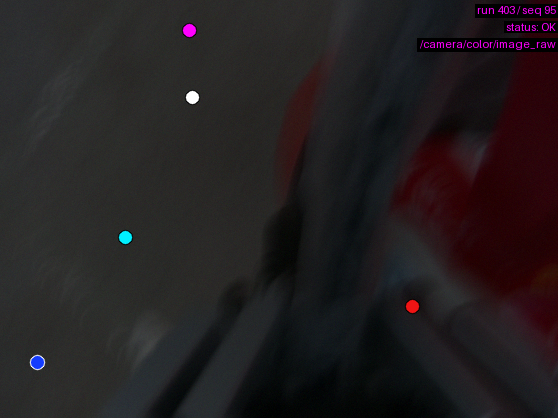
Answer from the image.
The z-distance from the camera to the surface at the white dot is forty-five centimetres.
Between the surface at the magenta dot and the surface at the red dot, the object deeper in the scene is the surface at the magenta dot.
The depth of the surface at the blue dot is thirty-eight centimetres.
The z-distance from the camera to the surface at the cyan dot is forty-one centimetres.
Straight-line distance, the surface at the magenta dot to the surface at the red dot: forty-eight centimetres.
